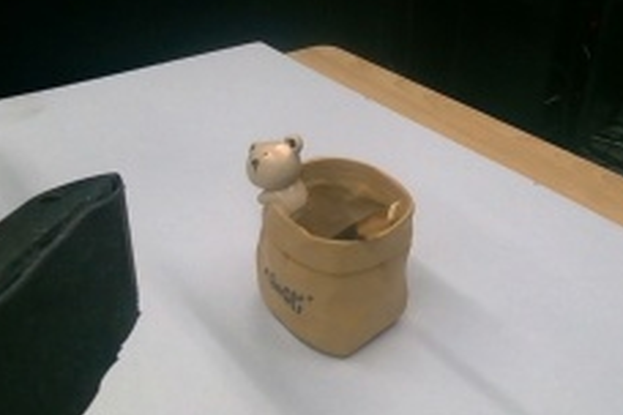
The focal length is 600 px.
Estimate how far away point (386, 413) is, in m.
0.28
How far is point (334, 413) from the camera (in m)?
0.28
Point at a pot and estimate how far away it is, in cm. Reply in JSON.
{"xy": [334, 268], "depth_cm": 27.5}
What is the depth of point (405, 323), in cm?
33.0
